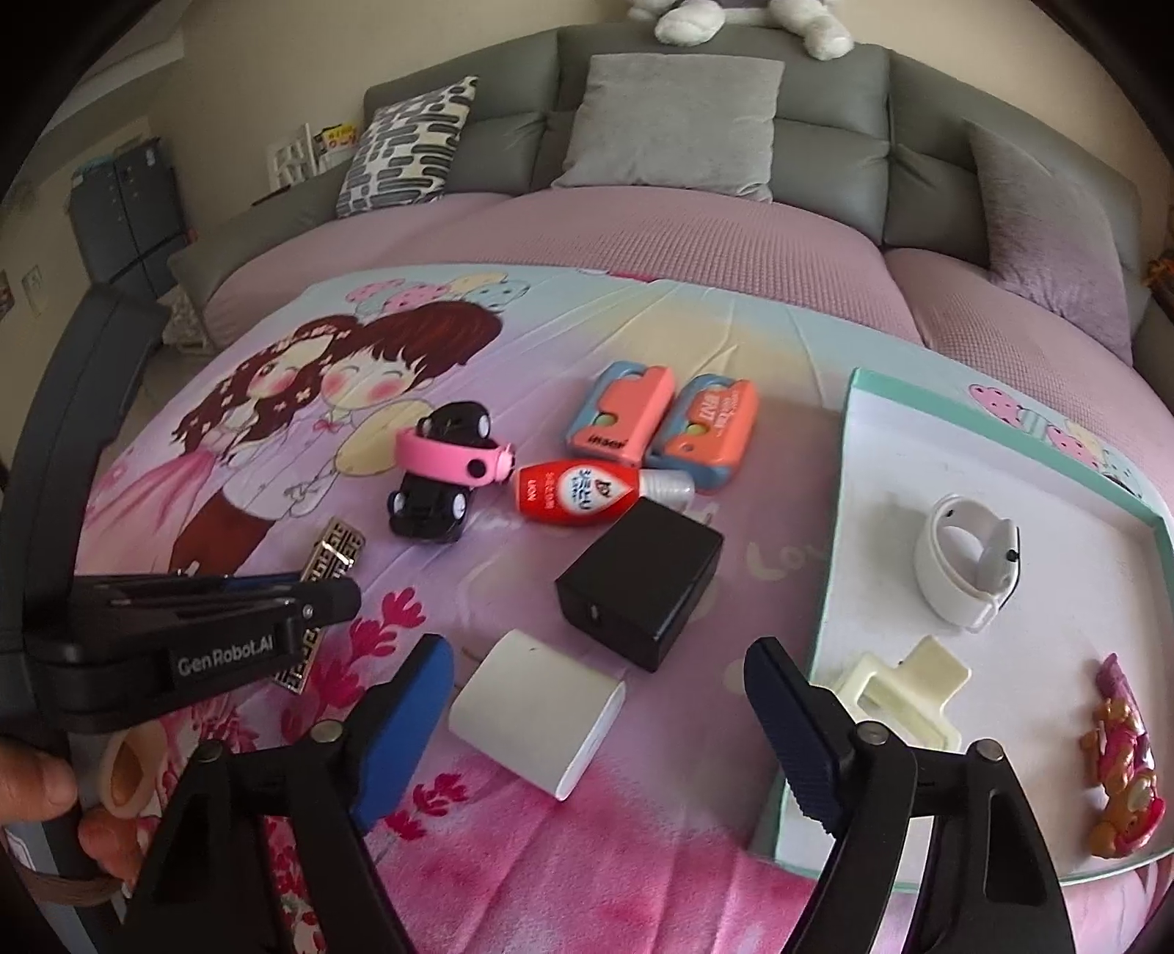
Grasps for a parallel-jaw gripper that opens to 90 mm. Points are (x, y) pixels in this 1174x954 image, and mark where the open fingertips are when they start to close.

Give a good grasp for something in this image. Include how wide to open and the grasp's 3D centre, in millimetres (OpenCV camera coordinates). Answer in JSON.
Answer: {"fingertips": [[462, 670], [626, 765]], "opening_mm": 65, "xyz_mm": [-19, 65, 137]}

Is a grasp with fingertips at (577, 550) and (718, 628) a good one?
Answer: Yes

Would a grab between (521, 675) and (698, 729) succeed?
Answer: No

